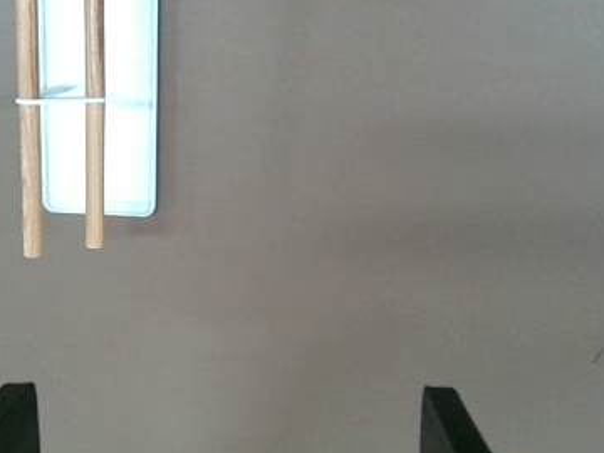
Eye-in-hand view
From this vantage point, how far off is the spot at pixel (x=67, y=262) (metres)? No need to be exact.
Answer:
0.63 metres from the camera.
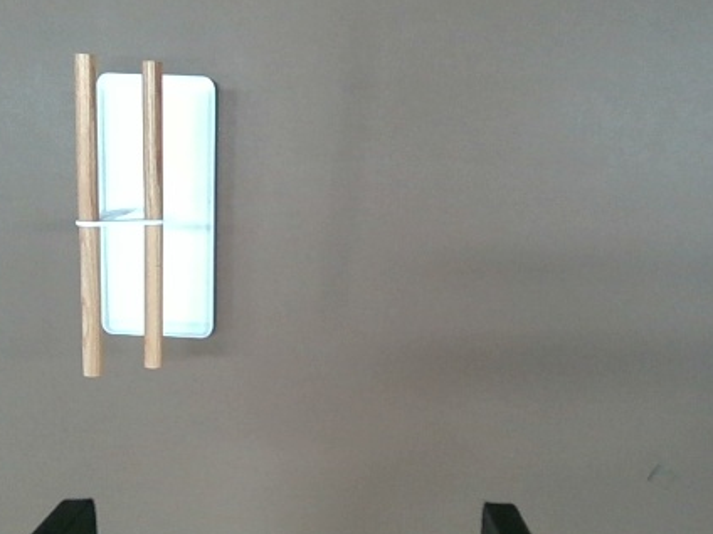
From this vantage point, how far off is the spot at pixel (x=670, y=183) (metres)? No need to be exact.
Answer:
0.62 metres from the camera.
